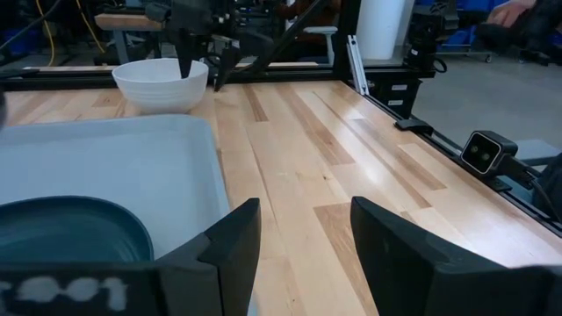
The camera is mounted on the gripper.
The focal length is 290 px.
**Question:** Camera distance of the surface at <186, 89>, in centimeters?
**Answer:** 46.0 centimeters

**Question:** Give me the depth of the surface at <507, 101>. Report lengths in centimeters.
**Answer:** 315.6 centimeters

**Question:** What's the distance from my viewpoint to the surface at <330, 140>, in centimeters?
**Answer:** 44.8 centimeters

**Question:** I'm trying to figure out if the surface at <544, 114> or the surface at <138, 12> is closer to the camera. Which?
**Answer:** the surface at <138, 12>

